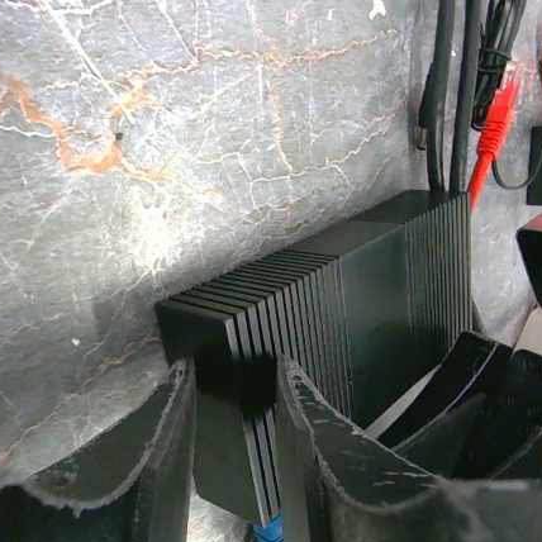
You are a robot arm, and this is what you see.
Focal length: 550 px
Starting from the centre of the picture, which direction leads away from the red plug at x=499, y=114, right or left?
left
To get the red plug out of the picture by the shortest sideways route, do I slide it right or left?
right
